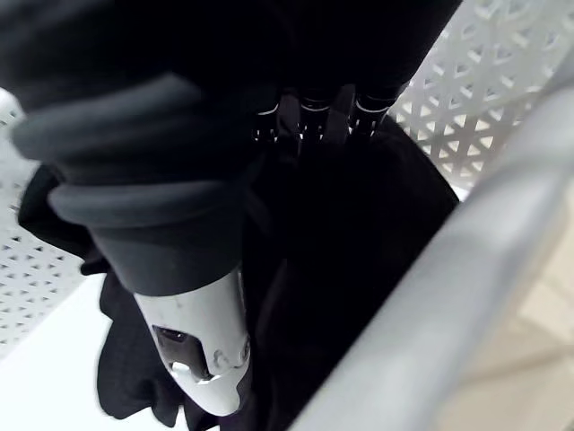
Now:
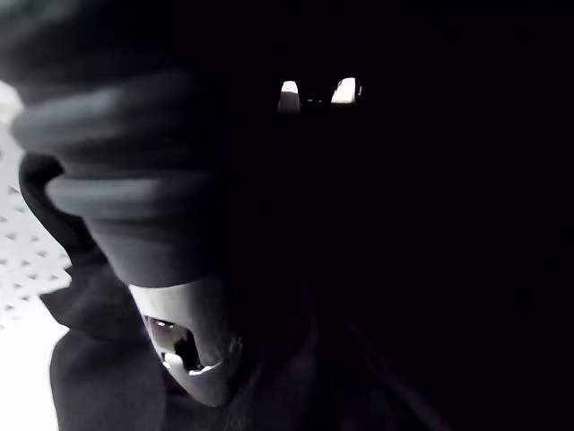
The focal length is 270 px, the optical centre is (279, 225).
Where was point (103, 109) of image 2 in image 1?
on the gripper
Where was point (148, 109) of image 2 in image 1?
on the gripper
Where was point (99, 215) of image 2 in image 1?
on the gripper
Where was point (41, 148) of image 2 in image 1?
on the gripper
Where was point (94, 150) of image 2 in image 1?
on the gripper
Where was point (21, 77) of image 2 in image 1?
on the gripper
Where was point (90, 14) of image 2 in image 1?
on the gripper
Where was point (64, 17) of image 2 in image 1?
on the gripper
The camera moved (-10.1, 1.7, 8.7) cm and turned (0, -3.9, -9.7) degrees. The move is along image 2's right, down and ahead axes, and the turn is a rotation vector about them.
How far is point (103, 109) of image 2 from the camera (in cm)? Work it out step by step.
Same point in image 1: it moves with the camera, so can't triangulate
Depth by eye ≈ 4.5 cm
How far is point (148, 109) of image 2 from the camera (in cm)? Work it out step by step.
Same point in image 1: it moves with the camera, so can't triangulate
Depth by eye ≈ 3.9 cm
